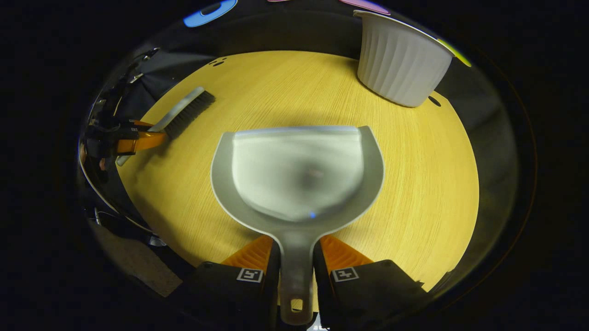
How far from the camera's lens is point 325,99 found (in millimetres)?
234

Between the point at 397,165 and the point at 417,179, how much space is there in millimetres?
43

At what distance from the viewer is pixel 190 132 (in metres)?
0.226

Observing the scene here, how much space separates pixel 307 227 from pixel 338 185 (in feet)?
0.214

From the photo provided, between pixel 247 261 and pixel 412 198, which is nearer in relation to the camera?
pixel 247 261

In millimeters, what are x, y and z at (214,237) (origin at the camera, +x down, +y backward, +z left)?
(100, -150, 104)

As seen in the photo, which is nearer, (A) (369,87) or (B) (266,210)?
(B) (266,210)

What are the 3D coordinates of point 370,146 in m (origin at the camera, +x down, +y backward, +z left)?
(-0.031, -0.159, -0.090)

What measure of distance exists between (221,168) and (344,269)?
169 millimetres

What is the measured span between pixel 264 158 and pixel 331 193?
93mm

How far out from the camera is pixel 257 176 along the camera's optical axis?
0.175 metres

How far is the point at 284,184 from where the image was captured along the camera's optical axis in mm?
171

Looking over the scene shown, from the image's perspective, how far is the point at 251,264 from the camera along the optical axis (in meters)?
0.081

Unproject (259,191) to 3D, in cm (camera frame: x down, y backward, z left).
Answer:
(3.1, -16.9, 4.3)

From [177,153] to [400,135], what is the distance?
397 millimetres

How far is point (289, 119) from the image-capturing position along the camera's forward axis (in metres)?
0.217

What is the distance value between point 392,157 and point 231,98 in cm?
32.1

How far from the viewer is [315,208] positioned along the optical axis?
0.522 feet

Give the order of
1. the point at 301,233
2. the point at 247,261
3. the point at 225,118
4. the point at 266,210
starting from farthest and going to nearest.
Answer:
the point at 225,118
the point at 266,210
the point at 301,233
the point at 247,261

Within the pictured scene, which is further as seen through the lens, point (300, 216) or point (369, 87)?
point (369, 87)

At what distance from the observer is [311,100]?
0.765 feet

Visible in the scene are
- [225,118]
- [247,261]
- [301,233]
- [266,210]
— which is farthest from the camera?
[225,118]

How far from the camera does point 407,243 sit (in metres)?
0.132
